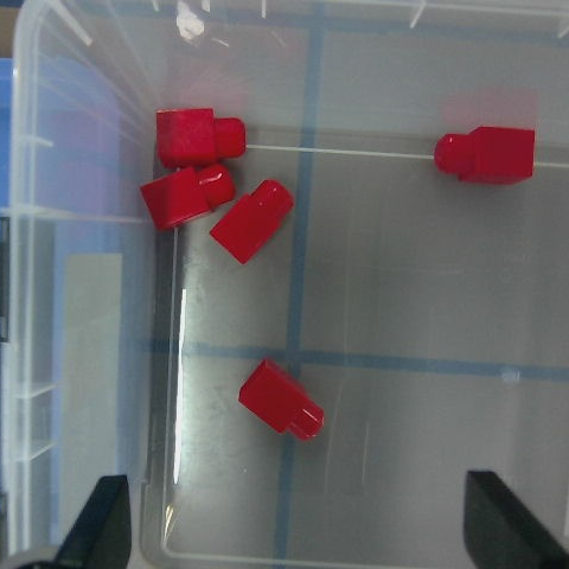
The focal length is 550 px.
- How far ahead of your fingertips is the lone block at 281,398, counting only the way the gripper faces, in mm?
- Estimated 206 mm.
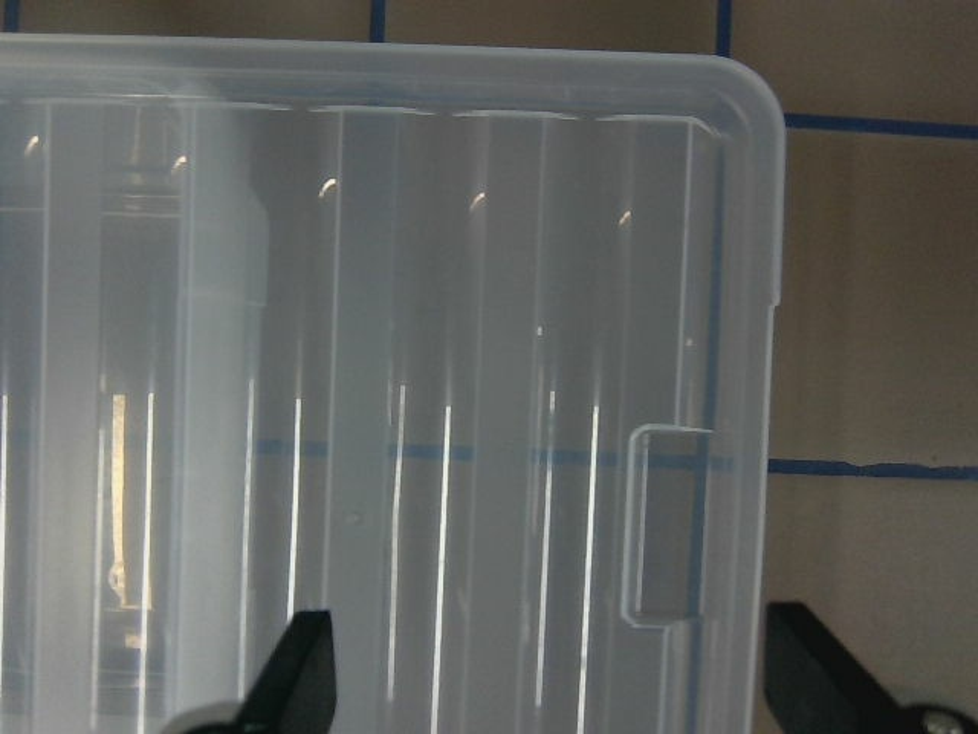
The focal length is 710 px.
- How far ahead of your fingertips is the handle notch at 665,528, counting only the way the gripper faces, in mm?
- Estimated 326 mm.
